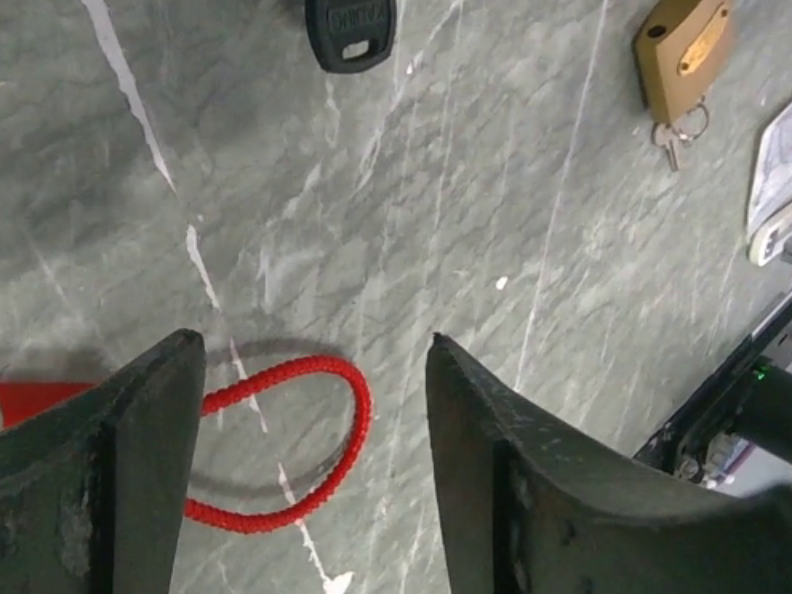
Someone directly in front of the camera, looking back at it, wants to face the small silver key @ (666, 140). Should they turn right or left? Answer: left
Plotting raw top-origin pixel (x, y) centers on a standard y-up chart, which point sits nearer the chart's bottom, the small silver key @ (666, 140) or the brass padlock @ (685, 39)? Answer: the brass padlock
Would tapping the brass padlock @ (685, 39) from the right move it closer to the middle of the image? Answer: yes
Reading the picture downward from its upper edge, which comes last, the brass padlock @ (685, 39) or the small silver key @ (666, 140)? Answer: the small silver key
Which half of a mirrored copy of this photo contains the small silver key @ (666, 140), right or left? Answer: left
